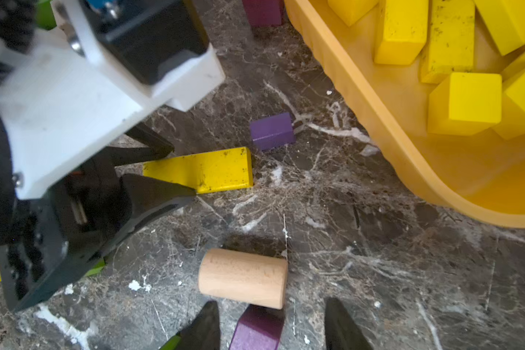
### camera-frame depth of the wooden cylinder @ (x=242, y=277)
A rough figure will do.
Approximately 17 cm.

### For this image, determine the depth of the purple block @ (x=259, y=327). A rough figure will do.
Approximately 16 cm.

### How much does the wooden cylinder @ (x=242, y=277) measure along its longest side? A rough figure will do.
Approximately 6 cm.

